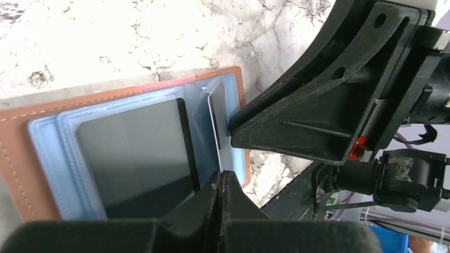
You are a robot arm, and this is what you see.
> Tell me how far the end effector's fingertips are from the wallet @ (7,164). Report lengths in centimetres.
9.7cm.
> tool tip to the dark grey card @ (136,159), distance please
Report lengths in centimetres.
4.9cm.
